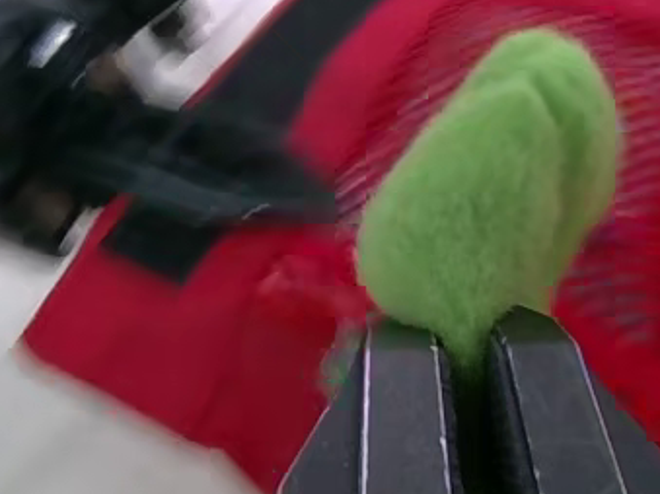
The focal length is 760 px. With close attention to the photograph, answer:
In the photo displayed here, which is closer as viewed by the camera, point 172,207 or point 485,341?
point 485,341

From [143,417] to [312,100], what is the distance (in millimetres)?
89

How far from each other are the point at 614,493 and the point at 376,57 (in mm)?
158

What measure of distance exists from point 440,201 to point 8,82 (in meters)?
0.138

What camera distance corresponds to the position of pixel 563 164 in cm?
9.2

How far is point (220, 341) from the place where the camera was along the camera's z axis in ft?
0.559

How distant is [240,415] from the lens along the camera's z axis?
165mm

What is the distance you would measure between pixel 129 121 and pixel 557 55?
126mm

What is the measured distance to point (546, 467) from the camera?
0.062m

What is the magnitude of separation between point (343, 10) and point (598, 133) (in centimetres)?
13.4

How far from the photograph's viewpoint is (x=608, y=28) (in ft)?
0.644

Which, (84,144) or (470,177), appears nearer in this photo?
(470,177)

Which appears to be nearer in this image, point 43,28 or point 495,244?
point 495,244

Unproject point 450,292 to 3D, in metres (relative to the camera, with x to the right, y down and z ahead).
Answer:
(0.013, 0.005, 0.082)

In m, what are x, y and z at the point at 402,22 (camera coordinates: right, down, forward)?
(0.020, -0.061, 0.208)

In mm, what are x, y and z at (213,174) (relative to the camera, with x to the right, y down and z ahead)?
(-28, -18, 187)

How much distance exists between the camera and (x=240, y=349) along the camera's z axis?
0.552 feet

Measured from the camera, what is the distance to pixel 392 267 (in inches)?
3.38

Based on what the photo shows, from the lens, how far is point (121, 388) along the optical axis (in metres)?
0.178

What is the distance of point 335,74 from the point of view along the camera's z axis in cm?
20.0
